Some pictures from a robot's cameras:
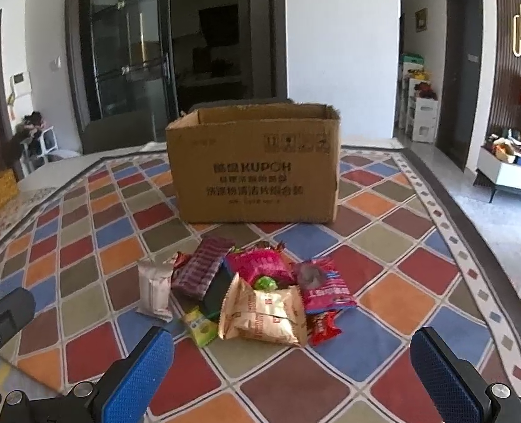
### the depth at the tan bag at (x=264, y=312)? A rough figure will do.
9in

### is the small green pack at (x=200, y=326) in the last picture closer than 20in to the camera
Yes

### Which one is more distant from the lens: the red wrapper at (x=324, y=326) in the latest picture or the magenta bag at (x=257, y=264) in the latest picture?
The magenta bag

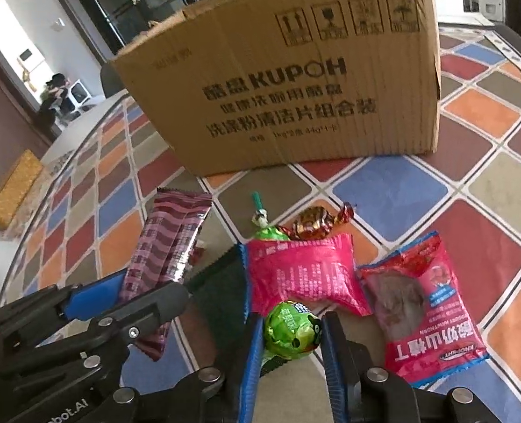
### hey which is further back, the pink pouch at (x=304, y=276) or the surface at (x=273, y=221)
The surface at (x=273, y=221)

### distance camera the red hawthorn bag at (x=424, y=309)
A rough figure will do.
5in

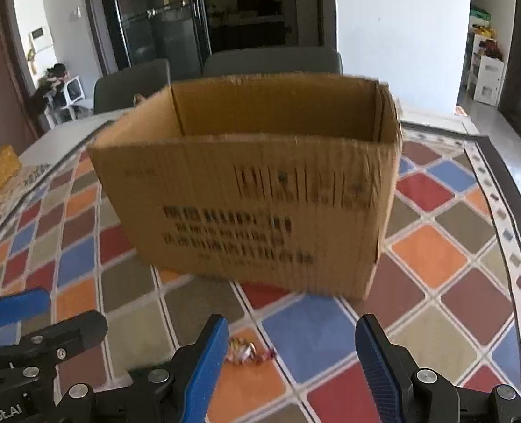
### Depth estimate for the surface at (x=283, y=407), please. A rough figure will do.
7in

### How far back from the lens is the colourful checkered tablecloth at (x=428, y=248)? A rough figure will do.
10in

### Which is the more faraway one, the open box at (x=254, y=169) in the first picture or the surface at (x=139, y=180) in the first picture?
The surface at (x=139, y=180) in the first picture

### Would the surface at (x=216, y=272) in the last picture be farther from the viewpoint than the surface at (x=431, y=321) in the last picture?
Yes

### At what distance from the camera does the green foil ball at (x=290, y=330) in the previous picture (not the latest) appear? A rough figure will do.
4in

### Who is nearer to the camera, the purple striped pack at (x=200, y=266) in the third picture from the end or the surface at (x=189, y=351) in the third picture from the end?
The surface at (x=189, y=351) in the third picture from the end

